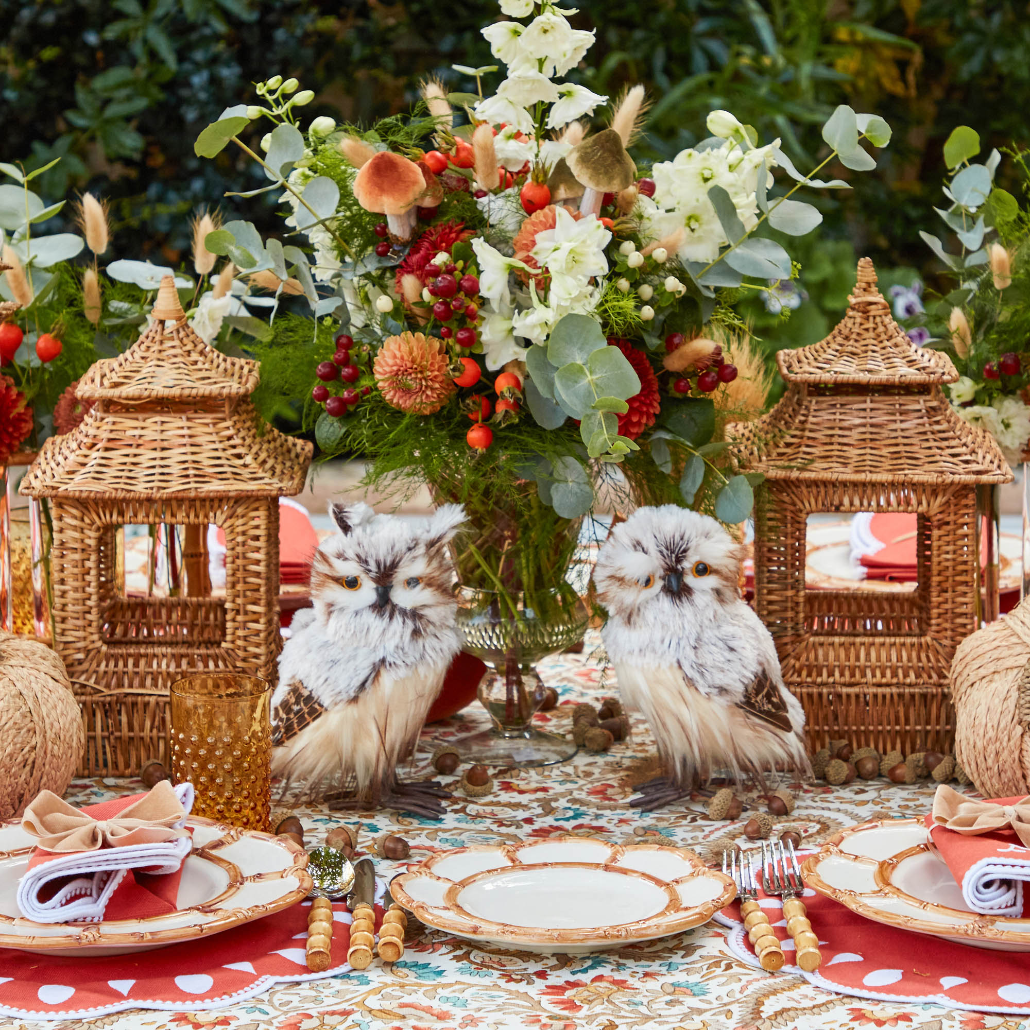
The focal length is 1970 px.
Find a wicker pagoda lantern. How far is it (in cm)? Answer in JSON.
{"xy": [165, 478], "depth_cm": 161.9}
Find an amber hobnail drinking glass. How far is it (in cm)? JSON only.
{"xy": [223, 747], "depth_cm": 143.4}
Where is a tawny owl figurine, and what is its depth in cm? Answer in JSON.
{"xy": [367, 658], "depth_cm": 150.7}
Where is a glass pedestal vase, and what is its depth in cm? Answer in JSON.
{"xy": [516, 671], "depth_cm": 169.4}
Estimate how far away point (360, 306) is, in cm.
160.0
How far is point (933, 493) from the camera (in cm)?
164.3
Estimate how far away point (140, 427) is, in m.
1.632
